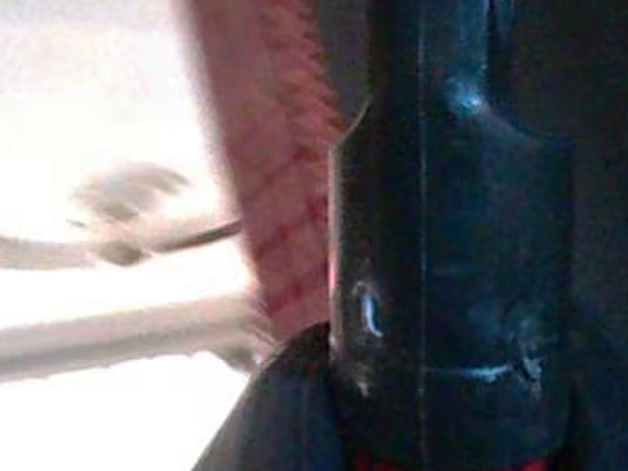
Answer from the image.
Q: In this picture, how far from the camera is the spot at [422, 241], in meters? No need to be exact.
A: 0.06 meters.
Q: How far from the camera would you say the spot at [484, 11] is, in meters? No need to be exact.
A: 0.07 meters.
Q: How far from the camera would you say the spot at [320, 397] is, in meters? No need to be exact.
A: 0.07 meters.
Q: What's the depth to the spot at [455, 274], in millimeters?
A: 63 millimeters.
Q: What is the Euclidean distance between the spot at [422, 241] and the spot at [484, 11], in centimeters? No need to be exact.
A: 2 centimeters.
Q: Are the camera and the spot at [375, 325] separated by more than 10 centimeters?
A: No.
